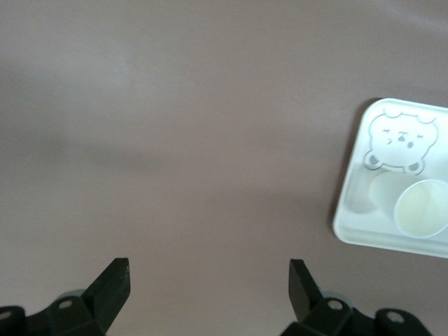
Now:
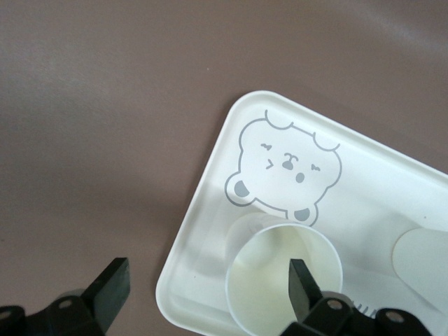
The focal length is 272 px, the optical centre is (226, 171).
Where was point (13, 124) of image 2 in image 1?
[237, 153]
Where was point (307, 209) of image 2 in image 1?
[417, 163]
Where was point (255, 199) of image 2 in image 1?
[383, 164]
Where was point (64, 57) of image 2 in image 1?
[257, 108]
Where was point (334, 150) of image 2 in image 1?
[432, 122]
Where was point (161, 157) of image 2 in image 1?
[322, 152]
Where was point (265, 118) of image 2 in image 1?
[384, 113]
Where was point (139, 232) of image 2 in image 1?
[316, 197]
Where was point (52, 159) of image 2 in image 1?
[261, 167]
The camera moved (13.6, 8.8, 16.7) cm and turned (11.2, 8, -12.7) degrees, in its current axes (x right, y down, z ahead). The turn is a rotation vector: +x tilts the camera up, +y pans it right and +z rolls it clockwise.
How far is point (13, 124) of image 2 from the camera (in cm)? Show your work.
In image 1: (237, 153)
Lens distortion: small
Corrected for the turn = (237, 153) rotated by (-11.2, -8, 12.7) degrees = (197, 205)
Disparity in x = 197 - 13 = 184 px
Pixels from centre = 197 - 226 = -29 px
Depth = (focal length × move right - pixels from centre × move ahead) / disparity = (272 × 13.6 - (-29) × 16.7) / 184 = (3699.2 - (-484.3)) / 184 = 4183.5 / 184 = 22.7 cm
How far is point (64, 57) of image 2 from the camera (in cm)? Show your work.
In image 1: (257, 108)
Lens distortion: small
Corrected for the turn = (257, 108) rotated by (-11.2, -8, 12.7) degrees = (226, 166)
Disparity in x = 226 - 64 = 162 px
Pixels from centre = 226 - 226 = 0 px
Depth = (focal length × move right - pixels from centre × move ahead) / disparity = (272 × 13.6 - 0 × 16.7) / 162 = (3699.2 - 0) / 162 = 3699.2 / 162 = 22.8 cm
